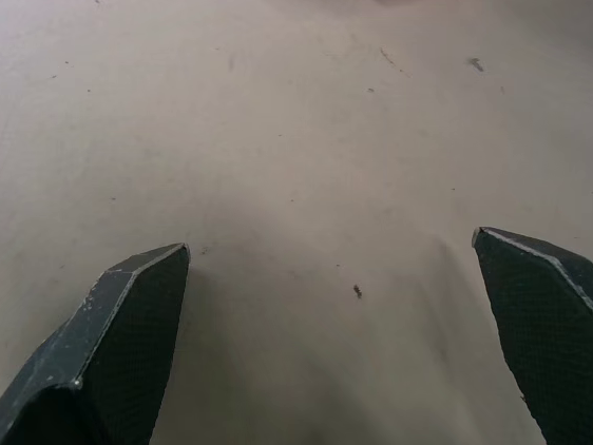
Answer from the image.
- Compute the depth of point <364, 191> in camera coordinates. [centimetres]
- Looks like 12.7 cm.
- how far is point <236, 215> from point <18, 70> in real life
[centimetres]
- The distance is about 8.7 cm.
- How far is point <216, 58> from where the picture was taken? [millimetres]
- I'd estimate 148 mm.
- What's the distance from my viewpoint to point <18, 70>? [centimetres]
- Looks like 13.1 cm.
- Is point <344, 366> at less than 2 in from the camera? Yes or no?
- No.
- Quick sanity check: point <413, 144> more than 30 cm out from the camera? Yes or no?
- No.
